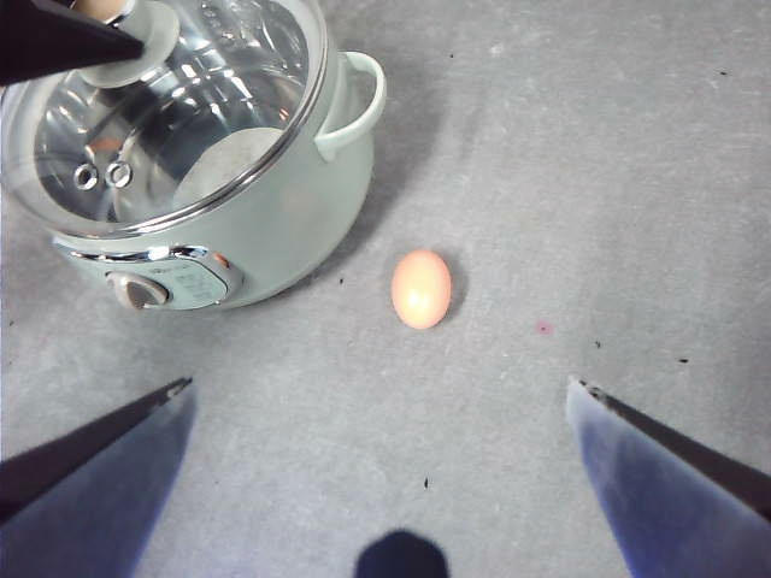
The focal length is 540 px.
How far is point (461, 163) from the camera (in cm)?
44.7
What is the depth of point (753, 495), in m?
0.083
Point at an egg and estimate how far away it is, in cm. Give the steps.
Location: (421, 290)
Endpoints: (421, 251), (421, 329)
Apparent size = 329 - 251 = 78 px
True size ~ 5.6 cm
Depth = focal length * true size / apparent size = 540 * 5.6 / 78 = 38.8 cm
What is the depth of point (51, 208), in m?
0.347
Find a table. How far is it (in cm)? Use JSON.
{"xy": [627, 181], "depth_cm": 40.9}
